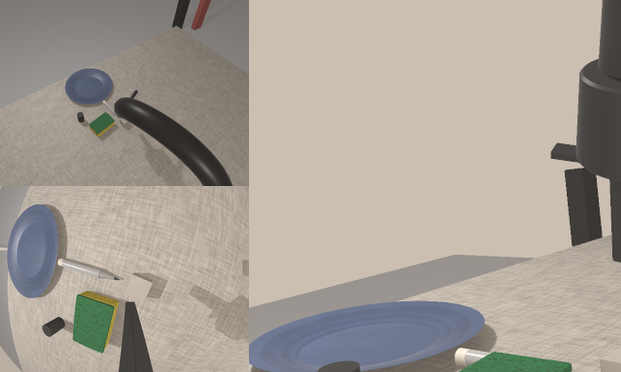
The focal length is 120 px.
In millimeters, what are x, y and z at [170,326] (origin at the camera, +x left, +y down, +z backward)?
(-90, 91, -209)

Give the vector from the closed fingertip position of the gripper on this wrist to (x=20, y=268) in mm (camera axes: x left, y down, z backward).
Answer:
(321, -57, -167)

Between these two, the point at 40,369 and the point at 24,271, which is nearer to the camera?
the point at 24,271

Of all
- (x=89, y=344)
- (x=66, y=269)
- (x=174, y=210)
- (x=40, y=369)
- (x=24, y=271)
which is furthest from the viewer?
(x=40, y=369)

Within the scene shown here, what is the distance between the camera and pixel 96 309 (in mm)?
194

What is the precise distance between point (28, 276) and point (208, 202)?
1.527ft

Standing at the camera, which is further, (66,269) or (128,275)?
(66,269)

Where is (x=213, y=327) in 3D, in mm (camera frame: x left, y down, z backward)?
(-185, 99, -191)

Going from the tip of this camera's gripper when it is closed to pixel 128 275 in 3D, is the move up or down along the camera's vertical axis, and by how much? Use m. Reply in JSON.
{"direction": "up", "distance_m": 0.032}

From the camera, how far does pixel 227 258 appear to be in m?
0.171

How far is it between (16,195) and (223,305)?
10.149 feet

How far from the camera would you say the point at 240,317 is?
0.569ft

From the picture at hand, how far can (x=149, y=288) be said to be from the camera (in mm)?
177

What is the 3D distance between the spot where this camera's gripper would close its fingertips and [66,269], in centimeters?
19.0

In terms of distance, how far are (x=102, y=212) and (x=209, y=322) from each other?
30.2 centimetres

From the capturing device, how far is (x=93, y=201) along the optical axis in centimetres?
20.9

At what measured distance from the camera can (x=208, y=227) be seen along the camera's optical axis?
173 mm

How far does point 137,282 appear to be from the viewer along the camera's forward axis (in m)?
0.179

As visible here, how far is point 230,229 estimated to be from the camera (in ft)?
0.529

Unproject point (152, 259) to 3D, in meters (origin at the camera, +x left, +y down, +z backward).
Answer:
(-0.048, -0.033, -0.203)

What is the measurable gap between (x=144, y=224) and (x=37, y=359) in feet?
1.963

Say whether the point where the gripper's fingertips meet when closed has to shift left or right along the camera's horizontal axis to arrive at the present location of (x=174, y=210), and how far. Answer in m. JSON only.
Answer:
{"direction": "right", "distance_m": 0.088}

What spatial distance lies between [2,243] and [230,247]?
307.5 cm

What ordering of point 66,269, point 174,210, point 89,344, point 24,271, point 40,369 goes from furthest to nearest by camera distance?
point 40,369 > point 24,271 > point 66,269 > point 89,344 > point 174,210

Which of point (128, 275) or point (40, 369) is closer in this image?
point (128, 275)

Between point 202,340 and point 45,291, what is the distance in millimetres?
385

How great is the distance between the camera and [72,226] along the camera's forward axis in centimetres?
22.5
